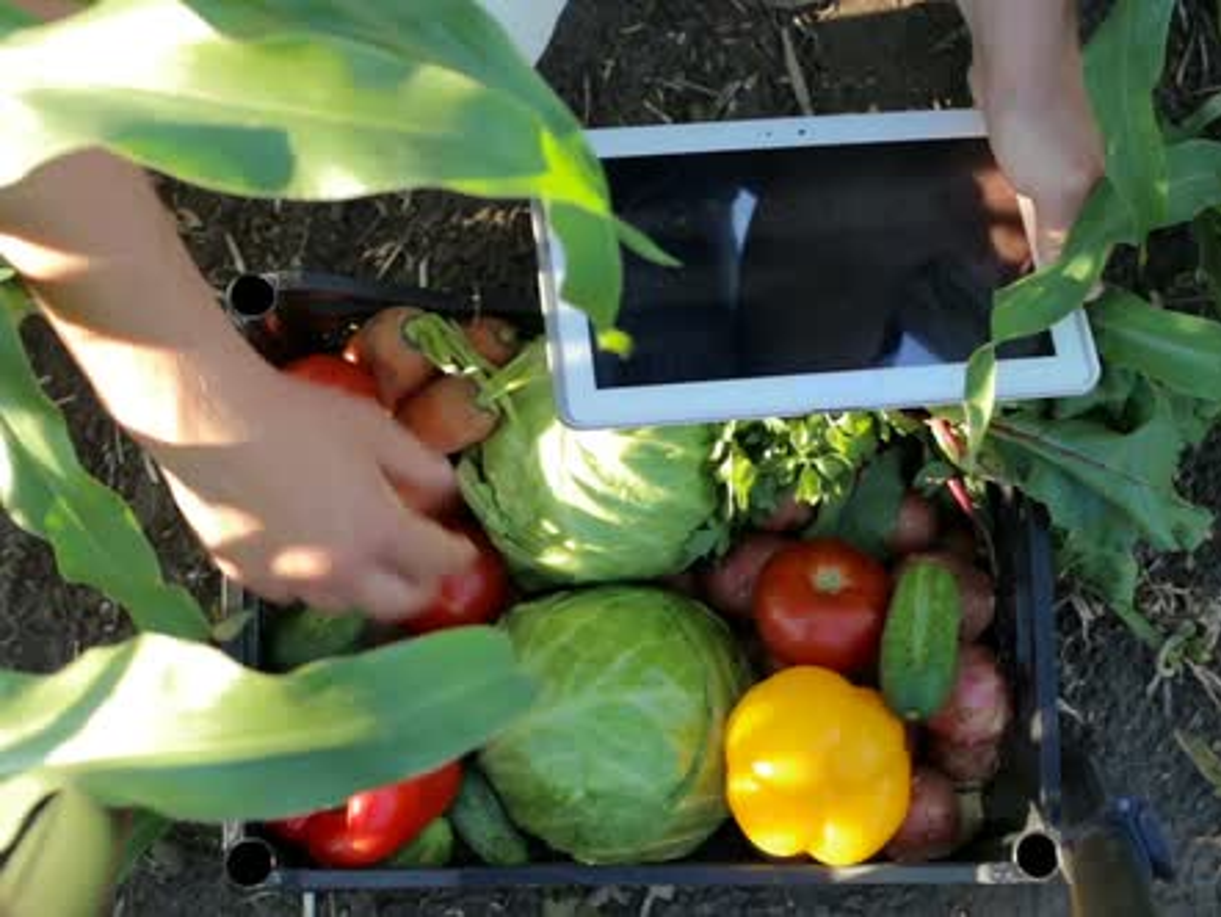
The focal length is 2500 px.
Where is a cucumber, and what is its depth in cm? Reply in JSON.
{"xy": [921, 642], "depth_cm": 122.1}
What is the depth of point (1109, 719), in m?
1.396
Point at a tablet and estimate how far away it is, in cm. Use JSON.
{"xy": [805, 272], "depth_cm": 120.5}
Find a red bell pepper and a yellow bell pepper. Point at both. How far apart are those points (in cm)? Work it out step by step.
Red bell pepper: at (374, 821), depth ≈ 118.9 cm
Yellow bell pepper: at (816, 766), depth ≈ 118.5 cm
Difference across the image ≈ 21.2 cm
Depth difference = 118.9 - 118.5 = 0.4 cm
Total distance = √(difference across the image² + depth difference²) = √(21.2² + 0.4²) = 21.2 cm
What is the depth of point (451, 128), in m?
0.794
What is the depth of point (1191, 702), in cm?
140.6
